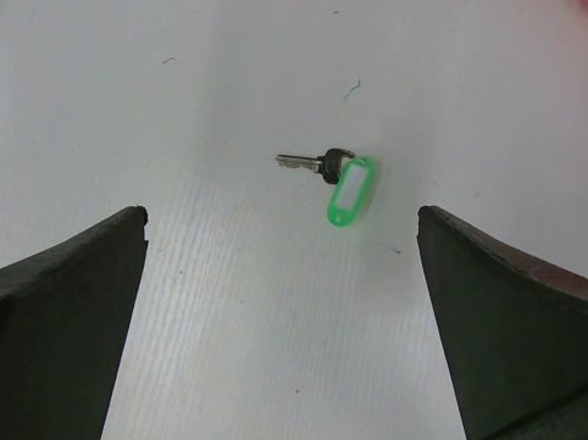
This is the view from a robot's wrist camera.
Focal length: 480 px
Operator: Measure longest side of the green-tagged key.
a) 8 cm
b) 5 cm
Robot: b
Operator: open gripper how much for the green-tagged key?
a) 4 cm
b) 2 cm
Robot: b
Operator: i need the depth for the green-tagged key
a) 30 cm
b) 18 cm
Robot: a
